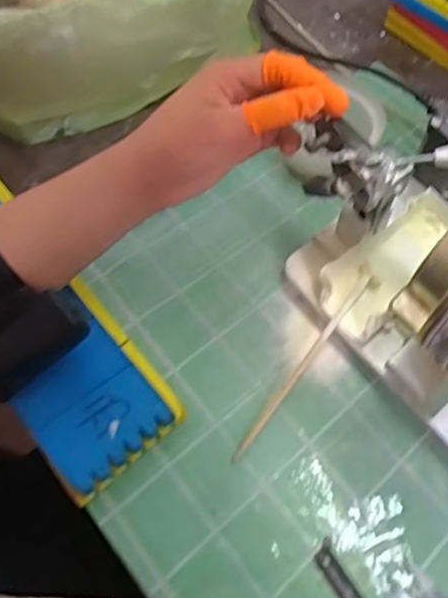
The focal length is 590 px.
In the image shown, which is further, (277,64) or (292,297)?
(292,297)

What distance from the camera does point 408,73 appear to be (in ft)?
1.872

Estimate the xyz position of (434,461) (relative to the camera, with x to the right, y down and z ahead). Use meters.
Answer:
(0.140, 0.105, 0.398)

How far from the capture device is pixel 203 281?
17.93 inches

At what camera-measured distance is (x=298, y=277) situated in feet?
1.429

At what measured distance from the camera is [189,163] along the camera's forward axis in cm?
35.7

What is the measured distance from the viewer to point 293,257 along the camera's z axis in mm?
444

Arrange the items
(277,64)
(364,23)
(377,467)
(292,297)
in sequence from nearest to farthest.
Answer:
1. (277,64)
2. (377,467)
3. (292,297)
4. (364,23)

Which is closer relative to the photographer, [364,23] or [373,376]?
[373,376]

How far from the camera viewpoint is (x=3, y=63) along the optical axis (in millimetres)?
441

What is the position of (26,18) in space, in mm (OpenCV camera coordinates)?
(-149, -211, 428)

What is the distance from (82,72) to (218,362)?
261 millimetres

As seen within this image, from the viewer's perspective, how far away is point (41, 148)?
522mm

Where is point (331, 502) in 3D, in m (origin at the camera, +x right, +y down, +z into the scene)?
(0.068, 0.122, 0.385)

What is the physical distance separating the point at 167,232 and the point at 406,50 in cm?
34.3

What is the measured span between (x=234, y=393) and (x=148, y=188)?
152mm

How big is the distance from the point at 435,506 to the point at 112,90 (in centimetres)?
40.4

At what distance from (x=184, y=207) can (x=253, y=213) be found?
5.8cm

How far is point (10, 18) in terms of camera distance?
42.6 centimetres

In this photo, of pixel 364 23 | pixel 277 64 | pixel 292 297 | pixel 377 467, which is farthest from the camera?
pixel 364 23

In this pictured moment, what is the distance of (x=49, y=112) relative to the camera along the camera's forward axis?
496 mm

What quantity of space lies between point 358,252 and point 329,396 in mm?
104

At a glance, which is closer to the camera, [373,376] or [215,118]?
[215,118]
